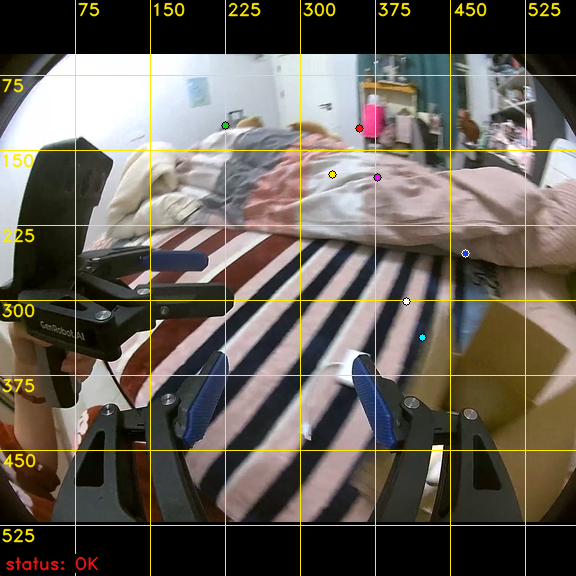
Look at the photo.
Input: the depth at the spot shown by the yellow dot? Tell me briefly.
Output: Close to 46.6 cm.
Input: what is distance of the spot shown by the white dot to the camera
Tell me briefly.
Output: Maybe 35.8 cm.
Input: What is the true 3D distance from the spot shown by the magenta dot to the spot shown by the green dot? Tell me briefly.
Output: 228.8 cm
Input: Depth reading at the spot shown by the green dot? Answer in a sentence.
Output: It's about 179.0 cm away.
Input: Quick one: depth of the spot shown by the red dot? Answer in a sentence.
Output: It's roughly 209.6 cm from the lens.
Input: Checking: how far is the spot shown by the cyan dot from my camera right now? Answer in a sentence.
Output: Its depth is about 30.3 cm.
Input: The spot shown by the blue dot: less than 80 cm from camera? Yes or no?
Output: Yes.
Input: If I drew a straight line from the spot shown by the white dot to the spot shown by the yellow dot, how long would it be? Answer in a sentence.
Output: My estimate is 33.9 cm.
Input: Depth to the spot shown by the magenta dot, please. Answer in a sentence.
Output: That's 42.9 cm.
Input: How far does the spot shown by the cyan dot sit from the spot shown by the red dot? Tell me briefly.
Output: Roughly 295.4 cm.
